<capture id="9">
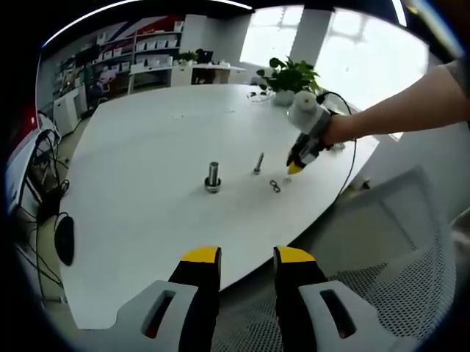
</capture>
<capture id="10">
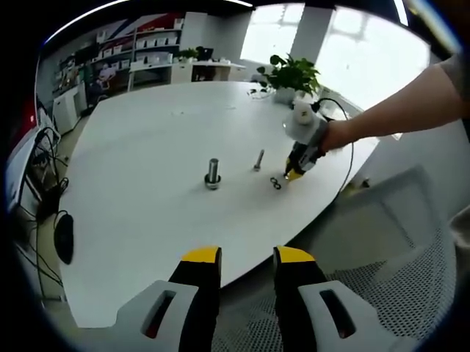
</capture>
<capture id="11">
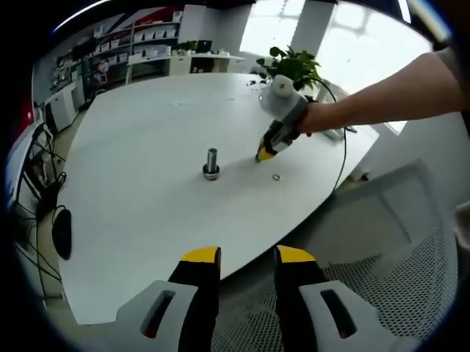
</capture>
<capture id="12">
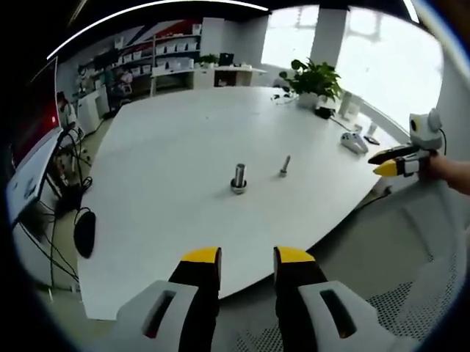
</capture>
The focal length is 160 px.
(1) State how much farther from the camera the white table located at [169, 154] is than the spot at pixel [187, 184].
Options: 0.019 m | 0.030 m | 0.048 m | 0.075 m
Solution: 0.075 m
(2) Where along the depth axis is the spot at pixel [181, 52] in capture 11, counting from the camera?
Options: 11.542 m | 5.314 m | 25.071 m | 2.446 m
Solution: 2.446 m
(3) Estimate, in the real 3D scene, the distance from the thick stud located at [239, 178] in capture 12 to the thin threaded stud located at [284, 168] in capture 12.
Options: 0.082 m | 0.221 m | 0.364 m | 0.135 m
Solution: 0.135 m
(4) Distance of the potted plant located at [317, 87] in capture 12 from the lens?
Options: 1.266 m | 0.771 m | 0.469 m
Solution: 0.771 m
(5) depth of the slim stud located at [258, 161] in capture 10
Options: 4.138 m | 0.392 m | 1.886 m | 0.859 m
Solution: 0.392 m
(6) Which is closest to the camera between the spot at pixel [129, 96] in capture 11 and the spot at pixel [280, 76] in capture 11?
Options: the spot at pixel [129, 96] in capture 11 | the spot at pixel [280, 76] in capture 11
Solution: the spot at pixel [280, 76] in capture 11
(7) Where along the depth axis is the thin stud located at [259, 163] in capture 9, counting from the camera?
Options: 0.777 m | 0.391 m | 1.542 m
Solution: 0.391 m
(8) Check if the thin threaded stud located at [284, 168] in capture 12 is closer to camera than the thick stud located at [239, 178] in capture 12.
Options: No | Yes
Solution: No
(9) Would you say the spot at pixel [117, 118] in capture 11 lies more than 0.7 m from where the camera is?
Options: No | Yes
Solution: No
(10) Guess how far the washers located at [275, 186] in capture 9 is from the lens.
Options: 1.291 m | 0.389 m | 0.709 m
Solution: 0.389 m
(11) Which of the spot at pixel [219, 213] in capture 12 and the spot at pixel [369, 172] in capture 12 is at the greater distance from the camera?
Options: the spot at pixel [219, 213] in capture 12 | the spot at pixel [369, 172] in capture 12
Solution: the spot at pixel [369, 172] in capture 12
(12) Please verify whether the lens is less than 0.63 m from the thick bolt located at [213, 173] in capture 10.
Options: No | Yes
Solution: Yes
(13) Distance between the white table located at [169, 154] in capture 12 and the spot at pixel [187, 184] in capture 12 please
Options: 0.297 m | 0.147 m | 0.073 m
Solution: 0.147 m
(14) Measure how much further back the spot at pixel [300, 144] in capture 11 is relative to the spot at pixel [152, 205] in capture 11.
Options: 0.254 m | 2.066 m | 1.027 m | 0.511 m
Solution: 0.254 m
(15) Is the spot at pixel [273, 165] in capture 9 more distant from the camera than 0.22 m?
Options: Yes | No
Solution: Yes
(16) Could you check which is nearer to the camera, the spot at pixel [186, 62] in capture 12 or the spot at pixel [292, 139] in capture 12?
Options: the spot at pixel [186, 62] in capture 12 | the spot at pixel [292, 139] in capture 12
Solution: the spot at pixel [292, 139] in capture 12
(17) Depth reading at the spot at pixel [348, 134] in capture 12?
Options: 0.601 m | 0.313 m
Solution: 0.601 m
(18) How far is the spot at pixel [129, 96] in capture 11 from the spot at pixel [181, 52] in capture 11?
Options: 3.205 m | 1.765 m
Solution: 3.205 m
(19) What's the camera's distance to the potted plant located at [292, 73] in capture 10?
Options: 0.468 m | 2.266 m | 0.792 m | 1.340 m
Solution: 0.792 m
